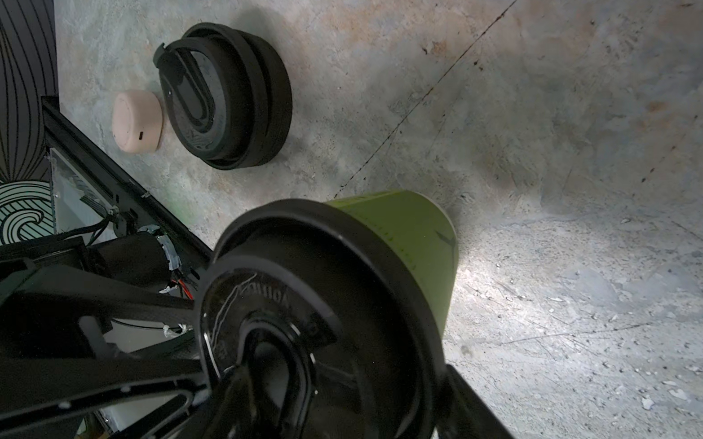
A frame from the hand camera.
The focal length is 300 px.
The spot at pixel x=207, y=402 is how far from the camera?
7.7 cm
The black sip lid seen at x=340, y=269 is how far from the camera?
7.6 cm
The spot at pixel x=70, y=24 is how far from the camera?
32.8 cm
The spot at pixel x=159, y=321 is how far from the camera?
13.4 cm
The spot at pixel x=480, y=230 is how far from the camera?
16.8 cm
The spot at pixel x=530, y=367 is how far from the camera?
17.3 cm
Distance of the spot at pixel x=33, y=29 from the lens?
36.6 cm
